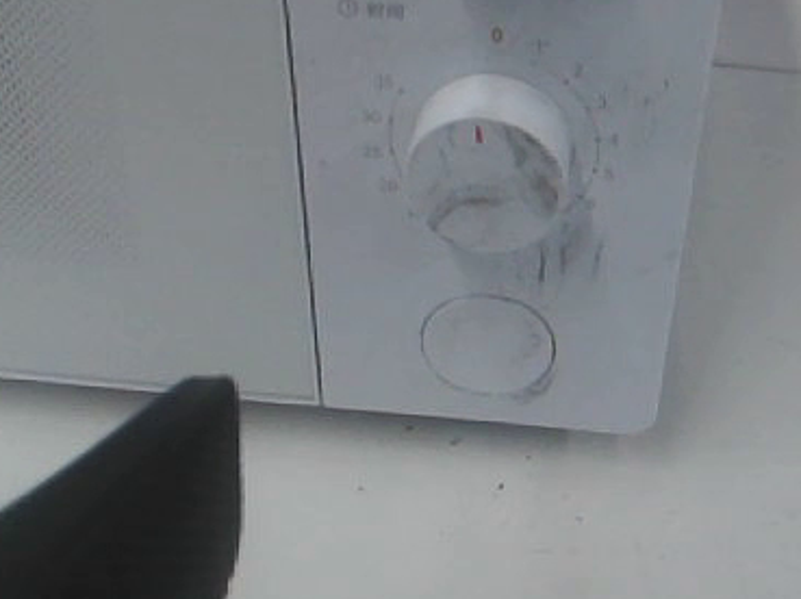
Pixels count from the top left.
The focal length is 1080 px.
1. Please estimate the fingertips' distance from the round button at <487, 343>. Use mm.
167 mm.
